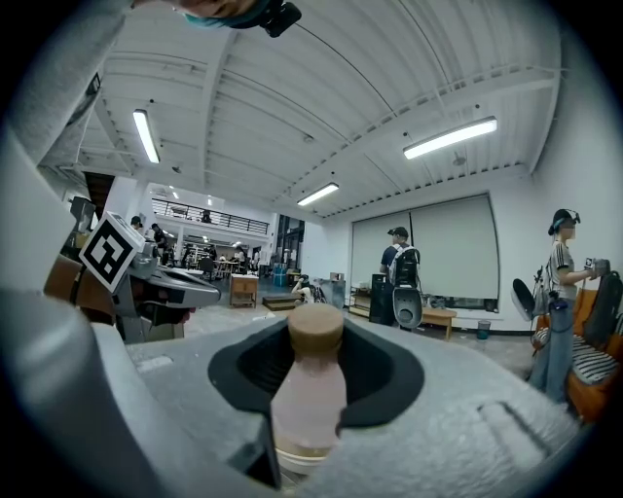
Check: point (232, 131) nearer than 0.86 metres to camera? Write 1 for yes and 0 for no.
0

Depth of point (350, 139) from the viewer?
Roughly 1857 millimetres.

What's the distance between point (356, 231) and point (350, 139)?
~2860 millimetres

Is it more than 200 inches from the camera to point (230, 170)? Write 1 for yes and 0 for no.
0

